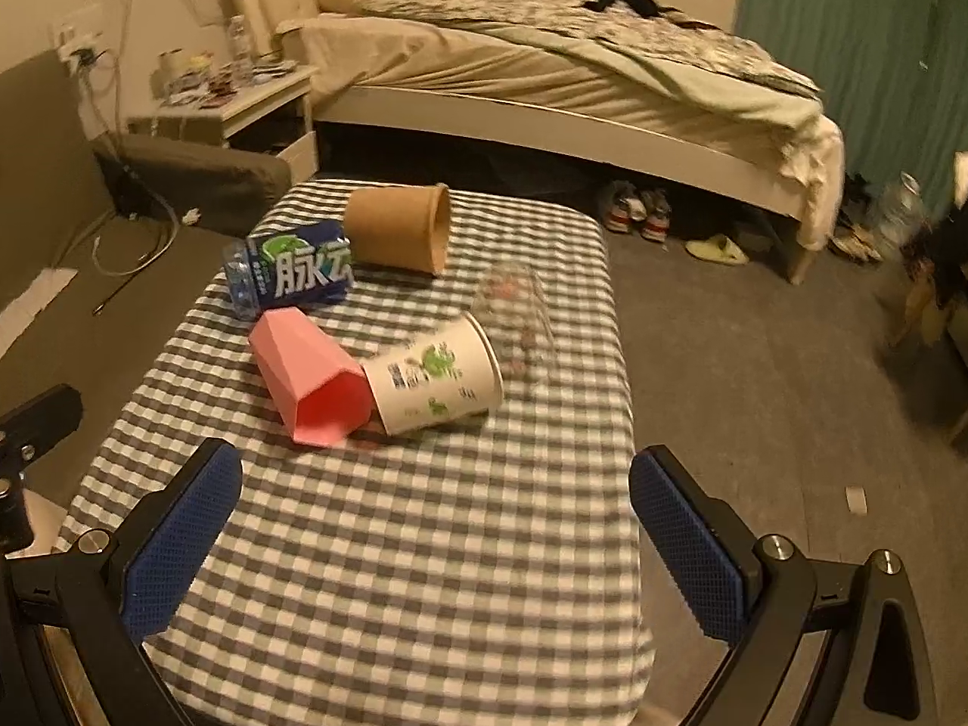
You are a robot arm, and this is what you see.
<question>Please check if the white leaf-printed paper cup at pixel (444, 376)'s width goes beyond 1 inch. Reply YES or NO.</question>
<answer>YES.</answer>
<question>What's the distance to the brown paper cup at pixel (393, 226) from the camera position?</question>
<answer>16.0 inches.</answer>
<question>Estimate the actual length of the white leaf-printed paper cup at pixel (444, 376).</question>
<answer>3.1 inches.</answer>
